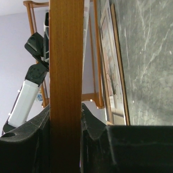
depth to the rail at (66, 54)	90 mm
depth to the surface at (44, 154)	86 mm
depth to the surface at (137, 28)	311 mm
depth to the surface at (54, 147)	98 mm
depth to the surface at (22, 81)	878 mm
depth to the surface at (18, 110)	538 mm
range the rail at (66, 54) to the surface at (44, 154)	58 mm
